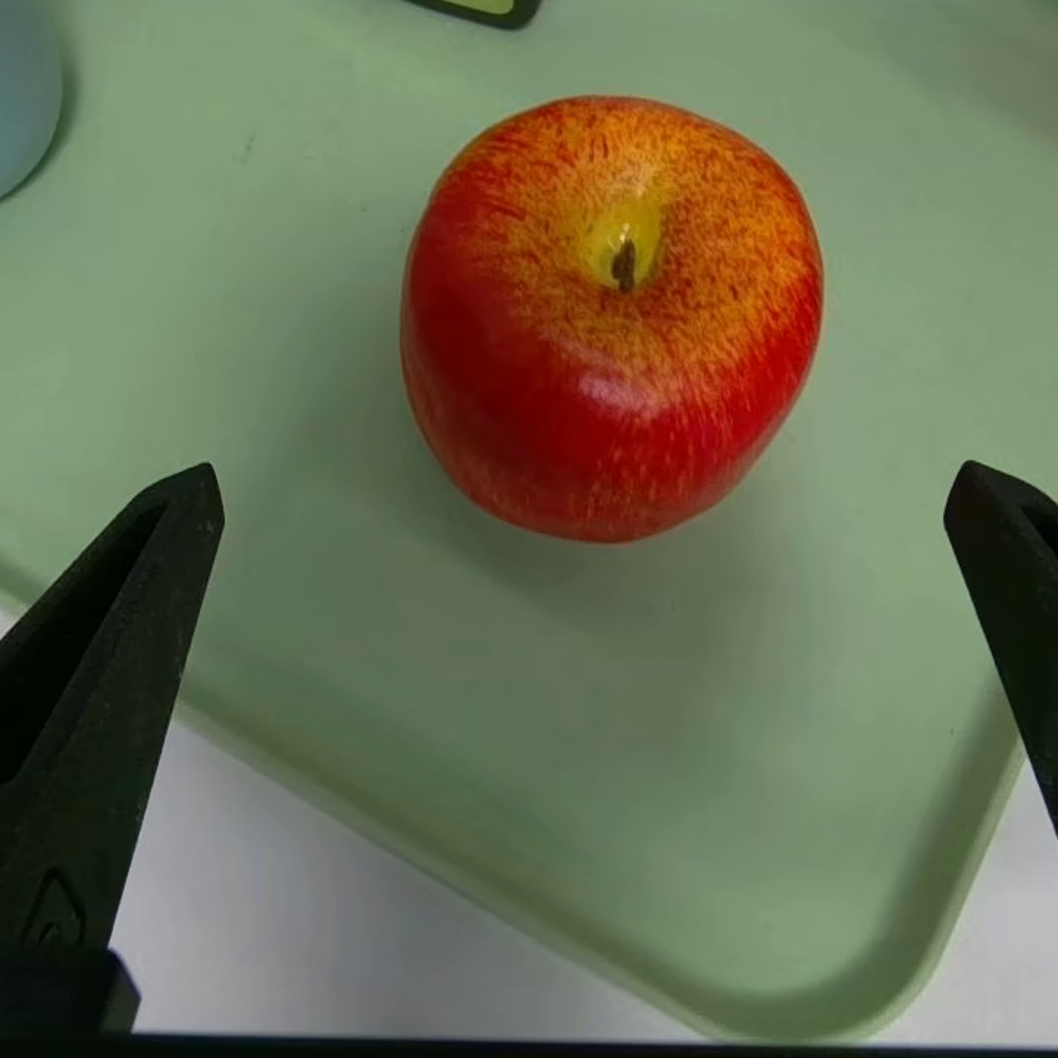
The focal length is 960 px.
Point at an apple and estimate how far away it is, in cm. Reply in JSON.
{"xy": [612, 299], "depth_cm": 15.1}
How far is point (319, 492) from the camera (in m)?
0.213
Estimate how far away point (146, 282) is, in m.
0.227
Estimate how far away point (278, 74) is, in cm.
24.1
